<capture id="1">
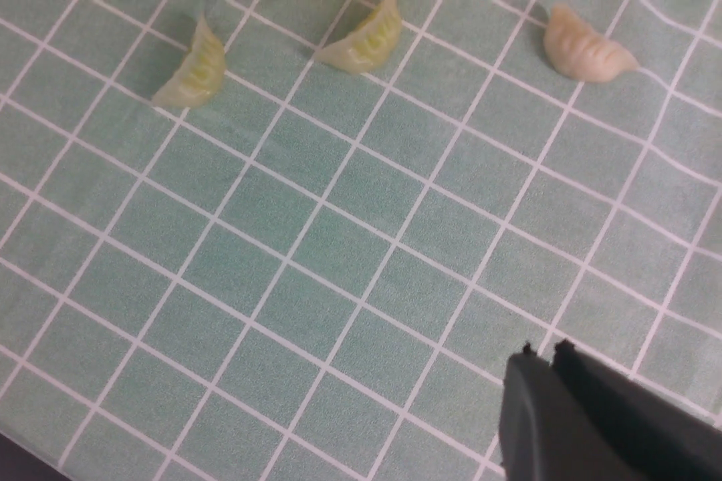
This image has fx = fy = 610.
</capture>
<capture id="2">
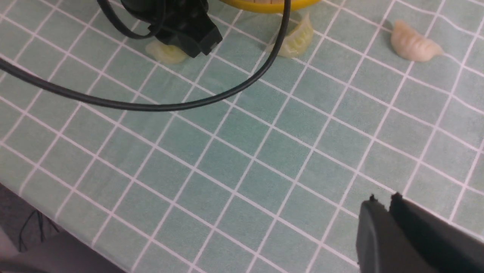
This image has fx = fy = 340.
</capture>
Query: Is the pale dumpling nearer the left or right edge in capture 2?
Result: Right.
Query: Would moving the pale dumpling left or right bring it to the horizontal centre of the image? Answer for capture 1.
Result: Left.
